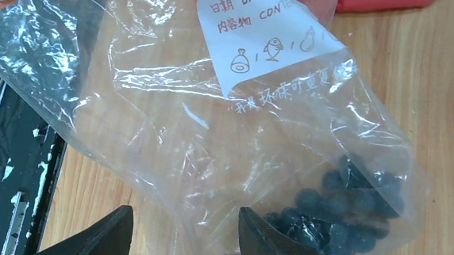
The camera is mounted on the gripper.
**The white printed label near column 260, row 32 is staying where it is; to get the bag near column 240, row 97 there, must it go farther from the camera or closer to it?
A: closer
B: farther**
A

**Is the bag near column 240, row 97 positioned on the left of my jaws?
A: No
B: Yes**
A

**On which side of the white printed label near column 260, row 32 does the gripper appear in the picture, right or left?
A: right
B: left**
B

